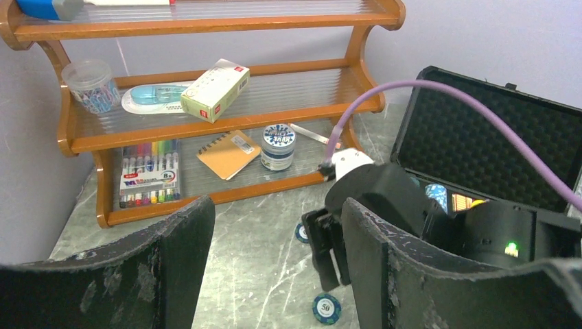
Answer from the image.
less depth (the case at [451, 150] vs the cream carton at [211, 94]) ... cream carton
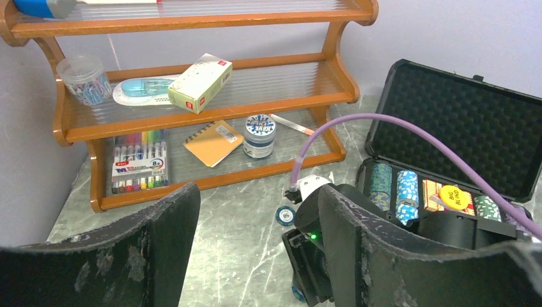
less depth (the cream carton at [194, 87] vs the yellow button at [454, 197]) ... cream carton
